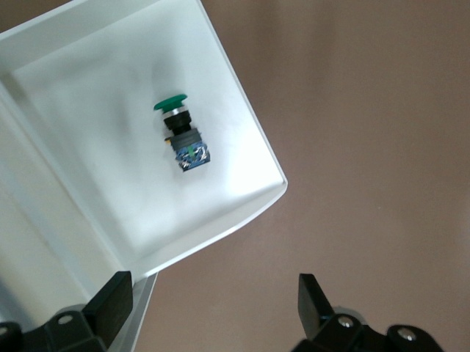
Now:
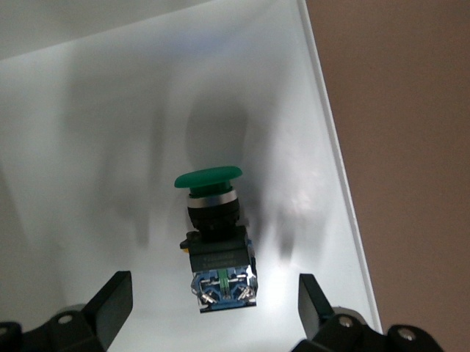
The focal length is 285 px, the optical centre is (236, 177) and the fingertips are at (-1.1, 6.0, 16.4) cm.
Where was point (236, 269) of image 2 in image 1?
[196, 144]
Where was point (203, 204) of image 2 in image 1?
[171, 115]
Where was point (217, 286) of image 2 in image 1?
[188, 156]
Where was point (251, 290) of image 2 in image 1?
[206, 154]
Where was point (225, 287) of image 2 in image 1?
[192, 155]
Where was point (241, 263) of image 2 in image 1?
[197, 140]
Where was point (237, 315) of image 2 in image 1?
[202, 168]
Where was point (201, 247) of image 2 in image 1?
[175, 137]
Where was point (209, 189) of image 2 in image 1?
[172, 107]
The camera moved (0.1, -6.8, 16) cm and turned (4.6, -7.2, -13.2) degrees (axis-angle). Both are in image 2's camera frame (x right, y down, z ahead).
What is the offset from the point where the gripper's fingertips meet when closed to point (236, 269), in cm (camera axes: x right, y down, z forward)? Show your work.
Same point in image 1: (196, 144)
Lens distortion: small
With the camera's turn undone = (196, 144) rotated by (-4.6, 7.2, 13.2) degrees = (238, 163)
Parallax in y = 163 - 269 = -106 px
Pixels from centre = 163 - 177 = -14 px
Depth = (focal length * move down - pixels from centre * move ahead) / parallax = (285 * (-6.8) - (-14) * 16) / (-106) = (-1938 - (-224)) / (-106) = -1714 / (-106) = 16.2 cm
Right of the camera = (x - centre x) * depth / focal length = (236 - 236) * 16.2 / 285 = 0.0 cm
Down from the camera = (y - centre y) * depth / focal length = (269 - 177) * 16.2 / 285 = 5.2 cm
From the fingertips = (right, down, depth) - fingertips = (0.0, 5.2, 16.2) - (-1.1, 6.0, 16.4) = (1.1, -0.8, -0.2) cm
If I closed now, would that point be between the fingertips? yes
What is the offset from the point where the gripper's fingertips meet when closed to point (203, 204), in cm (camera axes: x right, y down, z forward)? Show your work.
Same point in image 1: (171, 115)
Lens distortion: small
With the camera's turn undone = (171, 115) rotated by (-4.6, 7.2, 13.2) degrees = (221, 131)
Parallax in y = 131 - 204 = -73 px
Pixels from centre = 131 - 177 = -46 px
Depth = (focal length * move down - pixels from centre * move ahead) / parallax = (285 * (-6.8) - (-46) * 16) / (-73) = (-1938 - (-736)) / (-73) = -1202 / (-73) = 16.5 cm
Right of the camera = (x - centre x) * depth / focal length = (203 - 236) * 16.5 / 285 = -1.9 cm
Down from the camera = (y - centre y) * depth / focal length = (204 - 177) * 16.5 / 285 = 1.6 cm
From the fingertips = (right, down, depth) - fingertips = (-1.9, 1.6, 16.5) - (-1.1, 6.0, 16.4) = (-0.8, -4.4, 0.1) cm
If I closed now, would that point be between the fingertips? no
